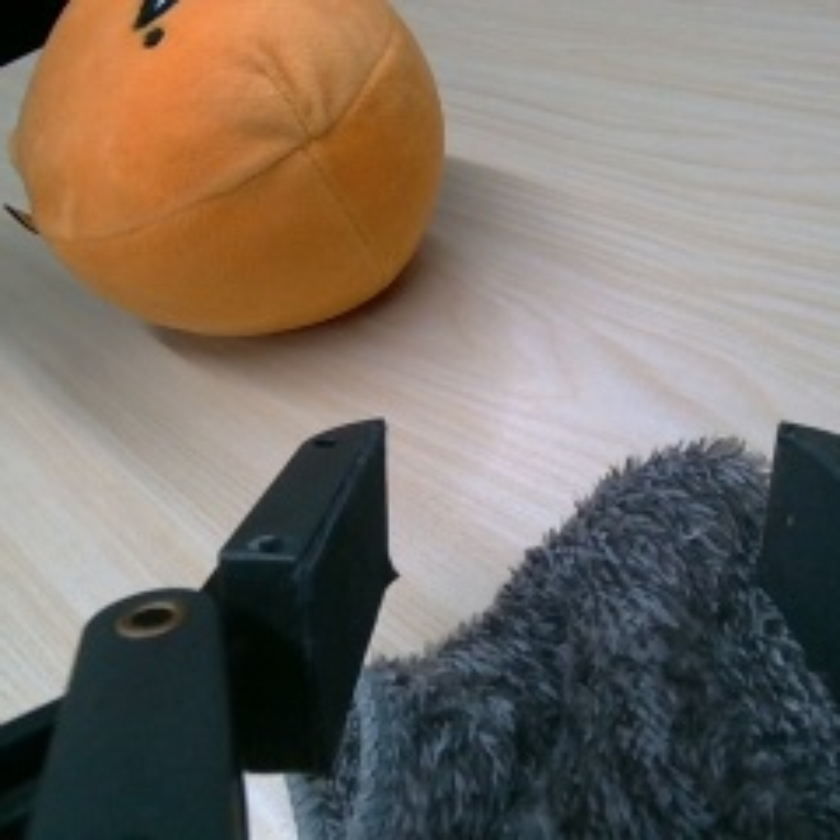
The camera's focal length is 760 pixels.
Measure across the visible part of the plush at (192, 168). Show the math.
Physical size ≈ 12.0 cm
Opposite edges: (19, 168), (439, 168)
Size in the image = 439 - 19 = 420 px
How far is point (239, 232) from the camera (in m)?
0.20
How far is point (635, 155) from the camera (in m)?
0.29
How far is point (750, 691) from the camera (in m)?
0.12
